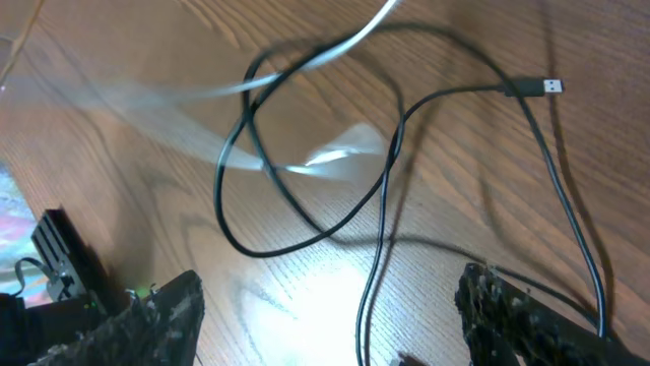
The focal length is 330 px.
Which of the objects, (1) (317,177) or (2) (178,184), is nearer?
(1) (317,177)

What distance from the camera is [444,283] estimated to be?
0.28 meters

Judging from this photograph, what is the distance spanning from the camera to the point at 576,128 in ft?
0.83

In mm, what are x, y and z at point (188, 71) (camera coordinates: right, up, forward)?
(-181, 148, 444)

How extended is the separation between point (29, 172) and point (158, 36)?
380mm

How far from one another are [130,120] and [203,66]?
0.504 ft

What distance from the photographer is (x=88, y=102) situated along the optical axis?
1.774 ft

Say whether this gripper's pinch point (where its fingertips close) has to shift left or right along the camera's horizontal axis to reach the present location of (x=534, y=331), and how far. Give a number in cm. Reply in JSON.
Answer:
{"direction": "right", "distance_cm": 4.0}

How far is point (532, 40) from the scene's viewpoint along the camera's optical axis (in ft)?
0.89

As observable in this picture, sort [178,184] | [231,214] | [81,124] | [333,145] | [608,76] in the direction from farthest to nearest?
1. [81,124]
2. [178,184]
3. [231,214]
4. [333,145]
5. [608,76]

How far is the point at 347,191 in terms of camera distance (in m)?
0.33

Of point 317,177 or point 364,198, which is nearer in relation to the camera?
point 364,198

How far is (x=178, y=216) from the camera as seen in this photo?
0.43m

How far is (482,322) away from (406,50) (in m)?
0.29

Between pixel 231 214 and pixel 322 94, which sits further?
pixel 231 214

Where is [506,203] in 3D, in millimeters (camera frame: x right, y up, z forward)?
(150, -18, 267)

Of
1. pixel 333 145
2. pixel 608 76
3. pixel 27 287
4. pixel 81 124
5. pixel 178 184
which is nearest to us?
pixel 608 76

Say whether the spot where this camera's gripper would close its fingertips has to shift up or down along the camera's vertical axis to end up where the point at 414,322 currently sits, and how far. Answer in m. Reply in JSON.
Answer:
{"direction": "down", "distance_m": 0.090}

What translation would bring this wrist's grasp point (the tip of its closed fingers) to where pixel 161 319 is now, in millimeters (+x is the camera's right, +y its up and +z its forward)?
(-36, 4, -21)

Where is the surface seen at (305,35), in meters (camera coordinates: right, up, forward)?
(-0.019, 0.164, 0.368)

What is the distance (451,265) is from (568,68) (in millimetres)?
183

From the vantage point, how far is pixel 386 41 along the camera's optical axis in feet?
1.07

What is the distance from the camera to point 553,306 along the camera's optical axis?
24.7 cm

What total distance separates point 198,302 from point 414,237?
0.23 metres

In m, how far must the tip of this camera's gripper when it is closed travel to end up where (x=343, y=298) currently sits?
0.24

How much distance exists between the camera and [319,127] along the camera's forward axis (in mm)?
349

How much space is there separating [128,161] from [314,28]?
0.33 metres
